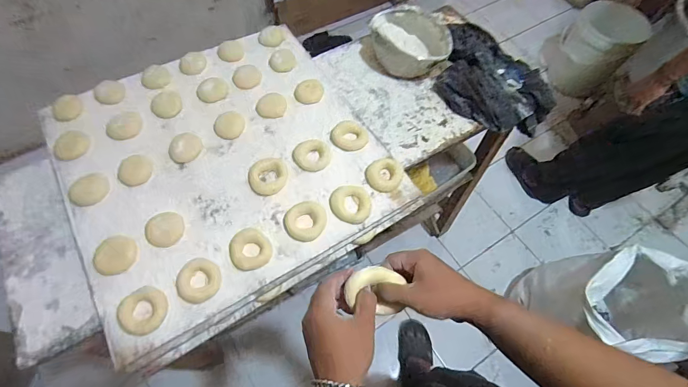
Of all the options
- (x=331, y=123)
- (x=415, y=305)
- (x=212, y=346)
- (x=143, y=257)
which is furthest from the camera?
(x=212, y=346)

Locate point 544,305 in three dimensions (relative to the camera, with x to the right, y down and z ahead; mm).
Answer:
(691, 384, 1258)

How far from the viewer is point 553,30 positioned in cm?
227.5

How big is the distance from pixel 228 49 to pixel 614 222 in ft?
5.935

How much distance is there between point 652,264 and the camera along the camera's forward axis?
112.7 cm

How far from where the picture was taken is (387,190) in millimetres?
704

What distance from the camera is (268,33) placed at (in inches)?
35.62

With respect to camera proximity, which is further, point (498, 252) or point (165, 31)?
point (165, 31)

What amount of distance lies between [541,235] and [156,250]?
1.580 m

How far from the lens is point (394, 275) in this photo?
1.487 ft

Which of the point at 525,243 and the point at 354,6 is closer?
the point at 525,243

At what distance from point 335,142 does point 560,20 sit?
85.76 inches

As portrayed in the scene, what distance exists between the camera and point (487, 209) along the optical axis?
65.41 inches

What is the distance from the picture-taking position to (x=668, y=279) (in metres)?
1.112

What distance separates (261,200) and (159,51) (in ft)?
4.955

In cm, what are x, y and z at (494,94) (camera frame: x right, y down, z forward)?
(35.6, -23.4, 86.6)

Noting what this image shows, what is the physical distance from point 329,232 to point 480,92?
508 mm

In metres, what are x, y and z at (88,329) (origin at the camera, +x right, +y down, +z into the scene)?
(-0.432, 0.231, 0.618)

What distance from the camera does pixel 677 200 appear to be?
178.1cm

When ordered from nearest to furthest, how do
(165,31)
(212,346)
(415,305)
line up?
1. (415,305)
2. (212,346)
3. (165,31)

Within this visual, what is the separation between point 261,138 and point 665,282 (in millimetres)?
1279

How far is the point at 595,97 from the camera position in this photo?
2045 mm

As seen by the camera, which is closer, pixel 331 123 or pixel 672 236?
pixel 331 123
